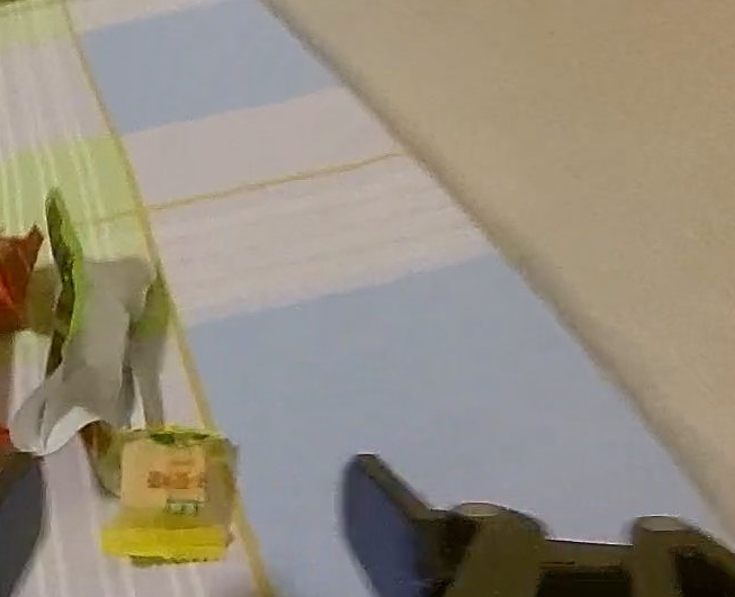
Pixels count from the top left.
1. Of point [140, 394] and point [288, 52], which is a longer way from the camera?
point [288, 52]
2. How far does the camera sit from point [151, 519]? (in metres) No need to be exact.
0.21
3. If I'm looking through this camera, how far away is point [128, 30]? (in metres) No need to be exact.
0.48
